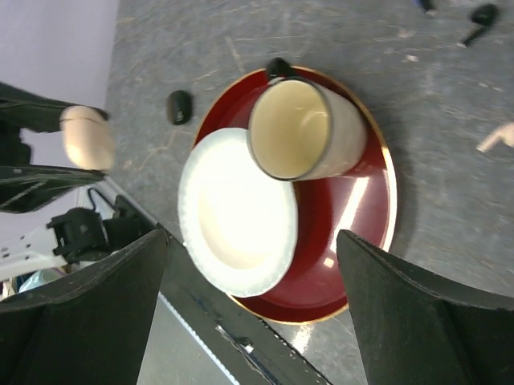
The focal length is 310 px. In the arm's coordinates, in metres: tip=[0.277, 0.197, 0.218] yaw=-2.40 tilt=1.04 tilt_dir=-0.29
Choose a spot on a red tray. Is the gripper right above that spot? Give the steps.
Red tray: at (357, 204)
Spot straight below the gripper: (388, 208)
Offset right in the picture ≈ -0.033 m
Offset up in the picture ≈ 0.003 m
Picture right, in the arm's axes = (cos(yaw), sin(yaw)) = (cos(-2.40), sin(-2.40)) = (-0.737, -0.675)
Picture up, in the arm's axes = (-sin(yaw), cos(yaw)) = (0.675, -0.737)
Move = offset right * picture right + offset up * picture up = -0.033 * (-0.737, -0.675) + 0.003 * (0.675, -0.737) = (0.026, 0.020) m
Target = tip + move = (0.277, 0.197) + (0.026, 0.020) = (0.303, 0.217) m
Distance to move = sqrt(0.026^2 + 0.020^2) = 0.033 m
Lined up (within 0.02 m)? 0.033 >= 0.02, so no
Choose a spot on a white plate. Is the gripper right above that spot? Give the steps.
White plate: at (238, 212)
Spot straight below the gripper: (388, 208)
Offset right in the picture ≈ -0.192 m
Offset up in the picture ≈ -0.014 m
Picture right, in the arm's axes = (cos(yaw), sin(yaw)) = (cos(-2.40), sin(-2.40)) = (-0.737, -0.675)
Picture up, in the arm's axes = (-sin(yaw), cos(yaw)) = (0.675, -0.737)
Move = offset right * picture right + offset up * picture up = -0.192 * (-0.737, -0.675) + (-0.014) * (0.675, -0.737) = (0.132, 0.140) m
Target = tip + move = (0.277, 0.197) + (0.132, 0.140) = (0.409, 0.337) m
Distance to move = sqrt(0.132^2 + 0.140^2) = 0.192 m
Lined up (within 0.02 m)? 0.192 >= 0.02, so no
